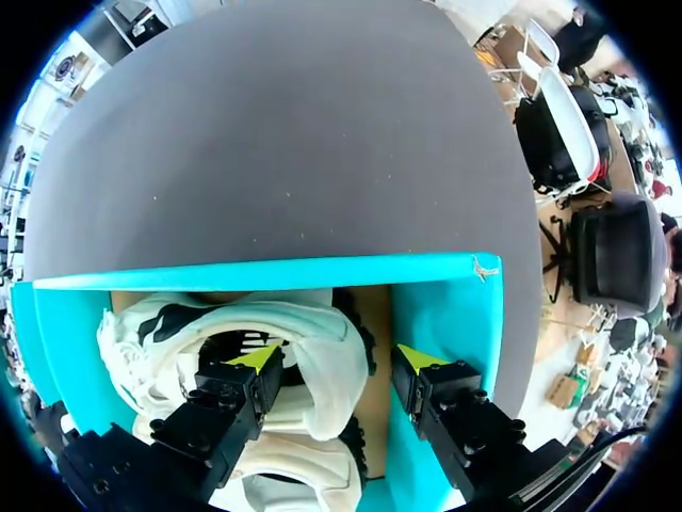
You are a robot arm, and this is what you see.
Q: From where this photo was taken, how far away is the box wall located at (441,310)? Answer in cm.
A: Approximately 10.4 cm.
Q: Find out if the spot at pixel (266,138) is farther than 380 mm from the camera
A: No.
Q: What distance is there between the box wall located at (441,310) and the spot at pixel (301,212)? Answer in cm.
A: Approximately 14.9 cm.
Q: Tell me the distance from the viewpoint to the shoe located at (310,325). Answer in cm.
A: Approximately 10.7 cm.
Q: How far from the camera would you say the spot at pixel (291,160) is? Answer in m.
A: Approximately 0.203 m.
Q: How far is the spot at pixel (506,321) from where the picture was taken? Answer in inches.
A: Approximately 8.4 in.
